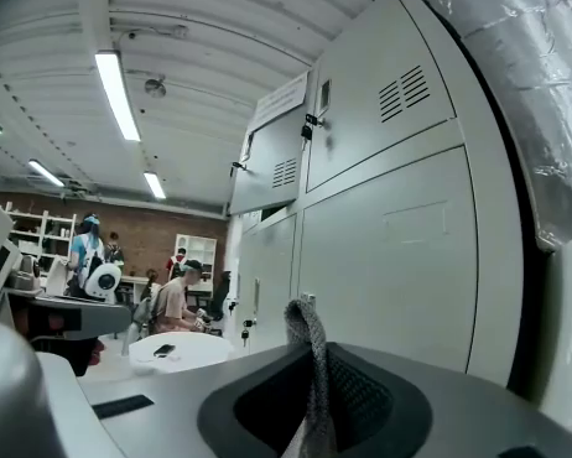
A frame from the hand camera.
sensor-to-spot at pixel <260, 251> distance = 557 mm
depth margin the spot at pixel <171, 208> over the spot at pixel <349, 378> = 4331 mm
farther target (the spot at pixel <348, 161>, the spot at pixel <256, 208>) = the spot at pixel <256, 208>
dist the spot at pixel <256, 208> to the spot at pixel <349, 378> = 440 mm
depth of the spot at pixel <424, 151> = 141 mm
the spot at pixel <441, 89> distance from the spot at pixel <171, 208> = 5196 mm
